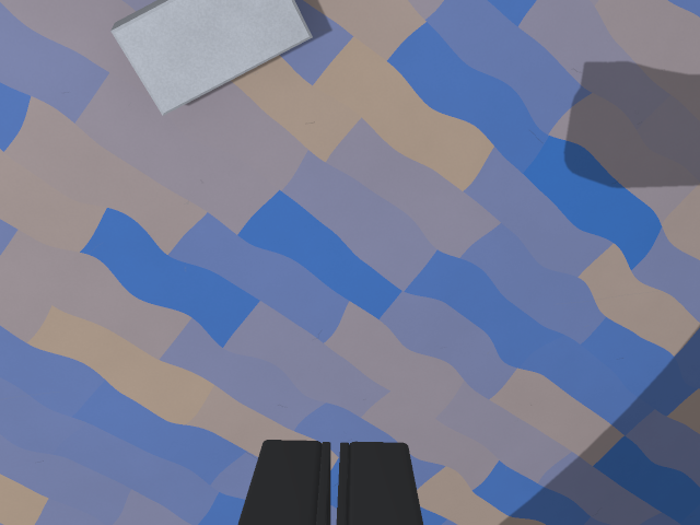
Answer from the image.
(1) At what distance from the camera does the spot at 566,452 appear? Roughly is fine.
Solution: About 42 cm.
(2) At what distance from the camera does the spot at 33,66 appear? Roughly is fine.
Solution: About 30 cm.
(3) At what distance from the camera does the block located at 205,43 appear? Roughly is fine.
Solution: About 29 cm.
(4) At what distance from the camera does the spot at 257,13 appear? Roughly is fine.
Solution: About 28 cm.
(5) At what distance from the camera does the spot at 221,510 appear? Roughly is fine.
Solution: About 40 cm.
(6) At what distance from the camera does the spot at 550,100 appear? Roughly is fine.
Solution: About 34 cm.
